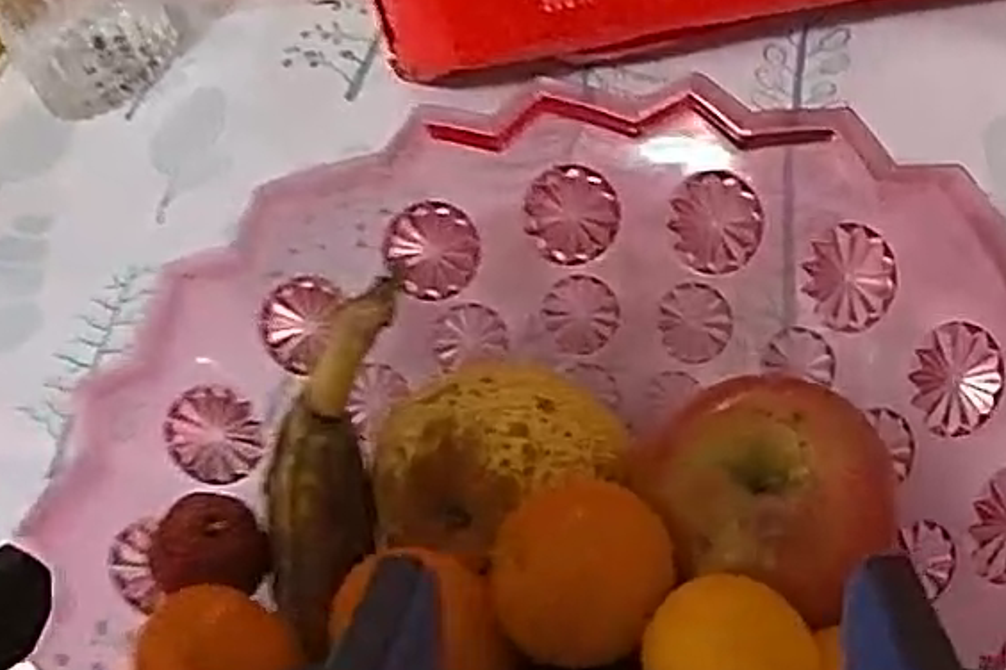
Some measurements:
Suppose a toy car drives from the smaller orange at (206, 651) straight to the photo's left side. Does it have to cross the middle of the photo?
No.
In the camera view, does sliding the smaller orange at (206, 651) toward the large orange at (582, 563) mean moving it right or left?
Right.
